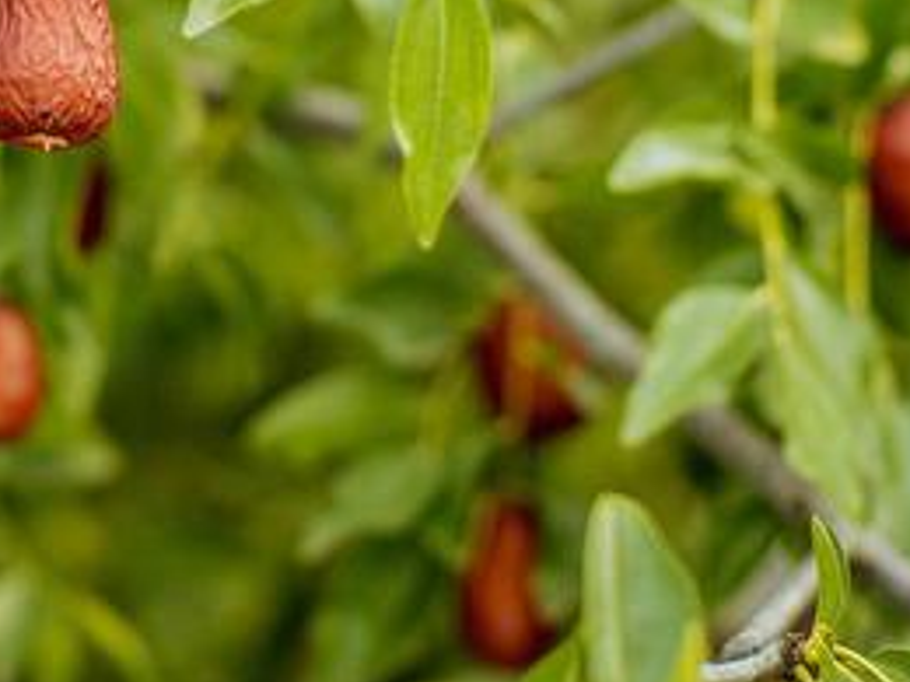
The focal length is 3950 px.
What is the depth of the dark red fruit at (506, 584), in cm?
68.1
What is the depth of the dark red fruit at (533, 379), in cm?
69.9
